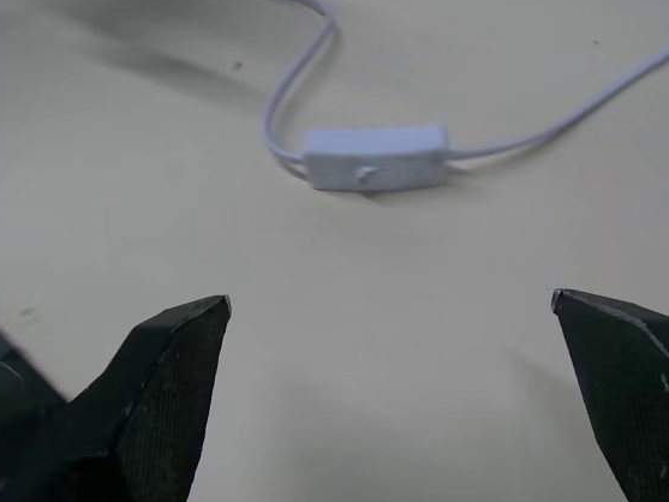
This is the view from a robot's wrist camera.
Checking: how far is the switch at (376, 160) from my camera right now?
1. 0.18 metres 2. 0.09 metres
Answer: 1
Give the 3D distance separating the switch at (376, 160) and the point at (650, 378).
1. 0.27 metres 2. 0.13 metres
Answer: 2
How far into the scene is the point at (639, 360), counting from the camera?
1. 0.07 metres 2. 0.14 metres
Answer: 1
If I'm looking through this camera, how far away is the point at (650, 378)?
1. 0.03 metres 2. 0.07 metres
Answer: 2
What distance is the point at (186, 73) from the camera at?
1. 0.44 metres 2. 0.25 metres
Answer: 2
